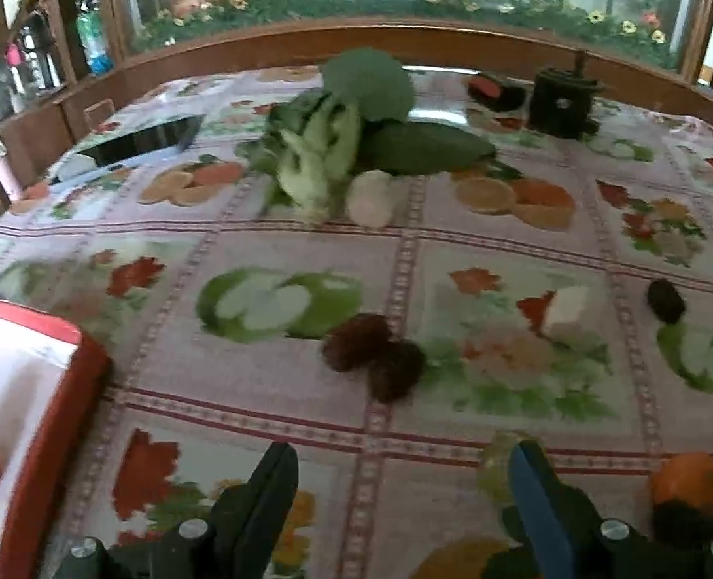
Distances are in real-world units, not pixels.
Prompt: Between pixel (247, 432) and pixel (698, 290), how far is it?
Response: 0.269 meters

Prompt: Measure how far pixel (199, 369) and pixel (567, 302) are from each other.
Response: 0.167 meters

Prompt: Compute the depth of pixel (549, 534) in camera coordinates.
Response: 0.069 meters

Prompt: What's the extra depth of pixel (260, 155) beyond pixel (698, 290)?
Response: 0.078 meters

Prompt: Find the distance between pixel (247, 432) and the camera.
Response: 0.148 meters

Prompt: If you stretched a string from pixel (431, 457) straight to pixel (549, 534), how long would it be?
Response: 0.069 meters

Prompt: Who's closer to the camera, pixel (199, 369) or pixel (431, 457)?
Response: pixel (431, 457)

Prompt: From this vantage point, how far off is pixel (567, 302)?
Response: 0.160 meters

